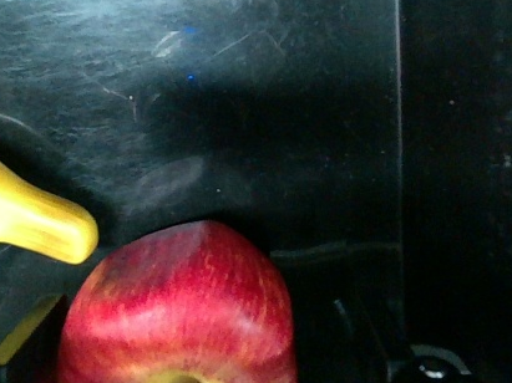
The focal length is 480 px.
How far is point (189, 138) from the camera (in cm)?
17.1
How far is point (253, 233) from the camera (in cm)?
18.0
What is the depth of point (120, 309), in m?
0.12
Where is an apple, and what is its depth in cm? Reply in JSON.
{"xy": [178, 327], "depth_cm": 11.9}
